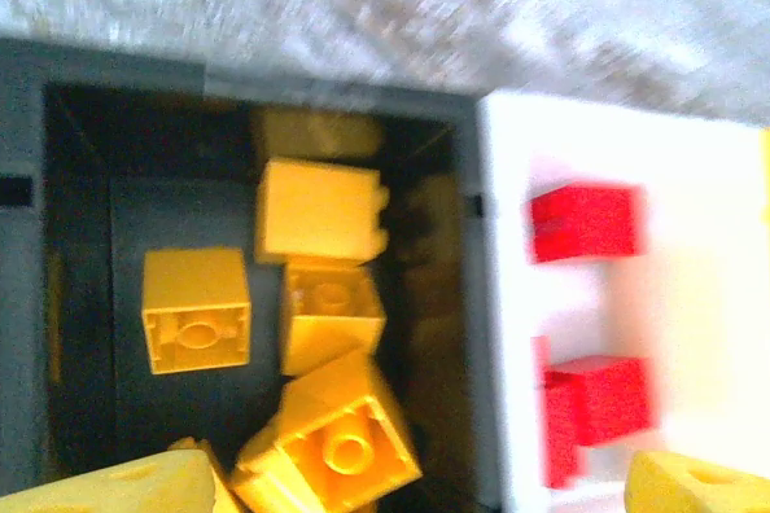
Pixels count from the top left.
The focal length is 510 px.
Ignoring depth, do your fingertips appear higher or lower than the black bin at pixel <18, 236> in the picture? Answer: In the picture, the fingertips appear lower than the black bin at pixel <18, 236>.
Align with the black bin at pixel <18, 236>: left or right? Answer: I'd say left.
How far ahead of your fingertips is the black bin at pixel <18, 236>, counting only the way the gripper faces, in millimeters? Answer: 31 millimeters more.
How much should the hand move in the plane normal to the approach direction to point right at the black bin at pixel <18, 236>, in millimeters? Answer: Shift 85 millimeters left and 36 millimeters up.
